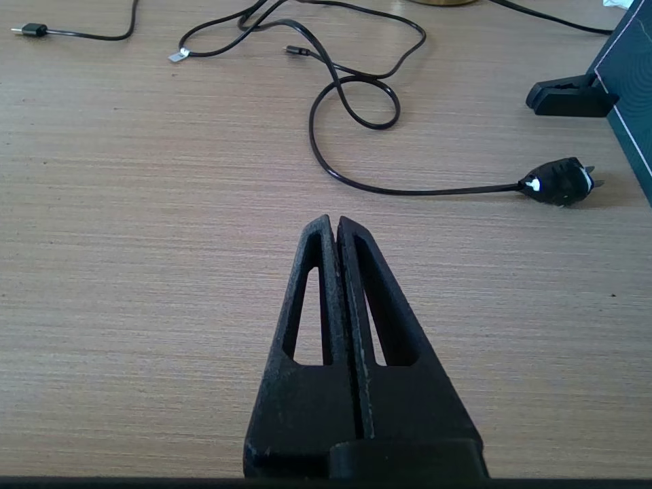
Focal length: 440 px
Work out how far the black clip @ (569,97) is from the camera's viewpoint. Use centimeters.

about 39.0 cm

Work out how far the small black plug @ (557,184) is from the camera's viewpoint. Use centimeters.

about 33.3 cm

Check the length of the black clip @ (569,97). Use centimeters.

about 7.8 cm

Planning a pinch grasp: is the black clip @ (569,97) narrower than the 2 cm finger gap? Return a boolean.

false

